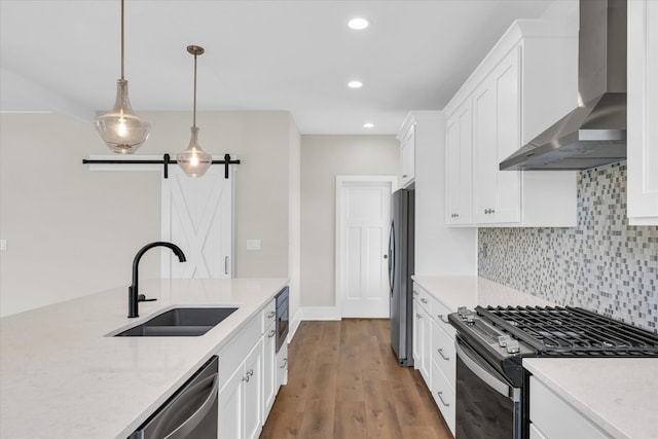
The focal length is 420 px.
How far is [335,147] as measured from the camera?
234 inches

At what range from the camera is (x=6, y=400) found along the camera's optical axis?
3.28ft

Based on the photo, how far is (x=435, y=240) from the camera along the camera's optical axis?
388 centimetres

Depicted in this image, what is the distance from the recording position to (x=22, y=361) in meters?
1.30

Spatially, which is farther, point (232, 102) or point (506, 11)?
point (232, 102)

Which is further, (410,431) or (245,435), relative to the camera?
(410,431)

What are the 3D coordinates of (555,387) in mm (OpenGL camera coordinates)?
(649, -480, -1203)

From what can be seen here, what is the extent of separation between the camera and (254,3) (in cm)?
249

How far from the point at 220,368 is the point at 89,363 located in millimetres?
480

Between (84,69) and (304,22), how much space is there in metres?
2.13

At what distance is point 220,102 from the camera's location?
448 centimetres

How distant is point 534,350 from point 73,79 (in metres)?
4.26

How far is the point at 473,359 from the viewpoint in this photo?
5.93 feet

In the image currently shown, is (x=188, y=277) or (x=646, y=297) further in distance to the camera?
(x=188, y=277)

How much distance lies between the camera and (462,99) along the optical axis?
3166 mm

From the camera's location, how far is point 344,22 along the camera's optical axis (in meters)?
2.71

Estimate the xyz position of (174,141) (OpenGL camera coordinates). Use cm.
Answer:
(-176, 89, -479)

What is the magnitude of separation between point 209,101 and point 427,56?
2351mm

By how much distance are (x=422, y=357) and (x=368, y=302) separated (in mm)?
2577

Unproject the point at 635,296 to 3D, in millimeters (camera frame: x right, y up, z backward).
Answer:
(1292, -325, -1770)

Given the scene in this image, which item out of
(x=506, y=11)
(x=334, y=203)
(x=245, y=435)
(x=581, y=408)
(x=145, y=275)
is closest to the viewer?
(x=581, y=408)

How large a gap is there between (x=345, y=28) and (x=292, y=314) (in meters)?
3.52

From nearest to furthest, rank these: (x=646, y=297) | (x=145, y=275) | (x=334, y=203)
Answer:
1. (x=646, y=297)
2. (x=145, y=275)
3. (x=334, y=203)
